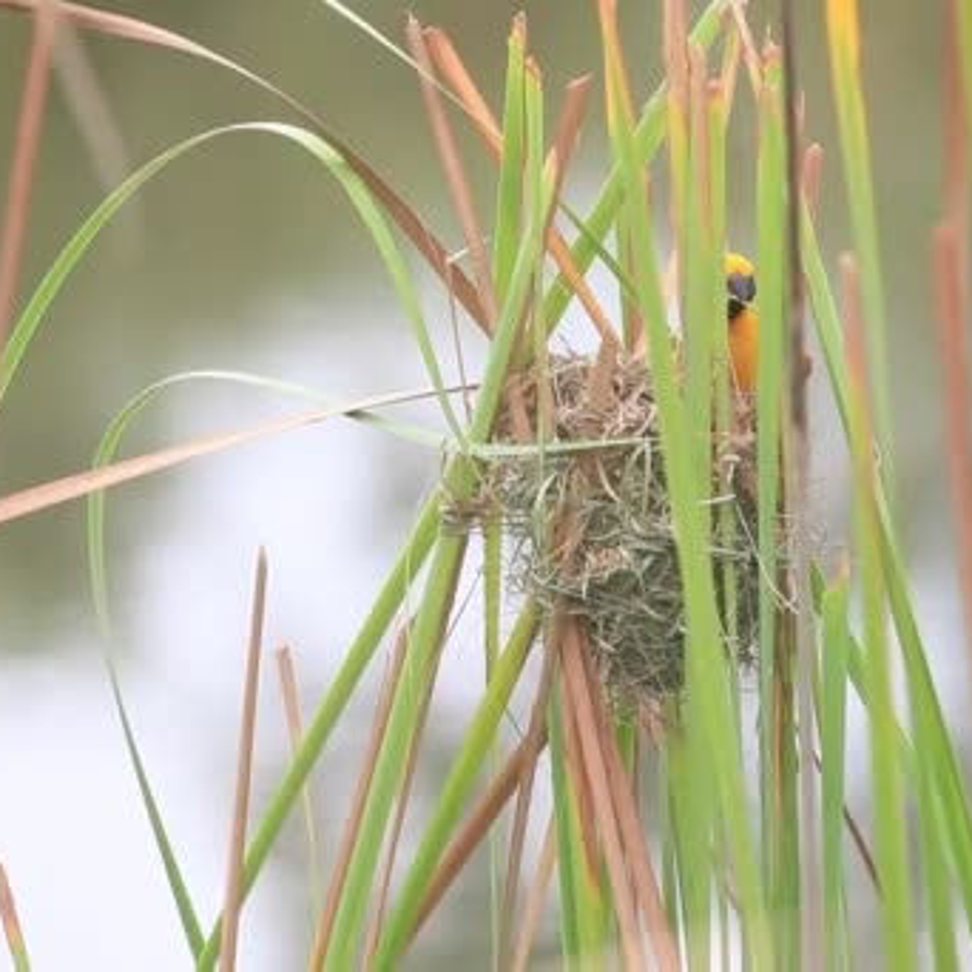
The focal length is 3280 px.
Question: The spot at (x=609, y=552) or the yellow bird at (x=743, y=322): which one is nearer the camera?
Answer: The spot at (x=609, y=552), it seems.

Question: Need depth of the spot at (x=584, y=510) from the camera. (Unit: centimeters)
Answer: The spot at (x=584, y=510) sits about 123.4 centimeters away.

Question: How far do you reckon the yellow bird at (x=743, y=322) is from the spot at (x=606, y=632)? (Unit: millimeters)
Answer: Straight line: 472 millimeters.

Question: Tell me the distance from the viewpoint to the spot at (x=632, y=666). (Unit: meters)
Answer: Estimated at 1.206 meters.

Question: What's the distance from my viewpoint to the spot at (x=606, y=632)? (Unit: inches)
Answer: That's 47.9 inches.

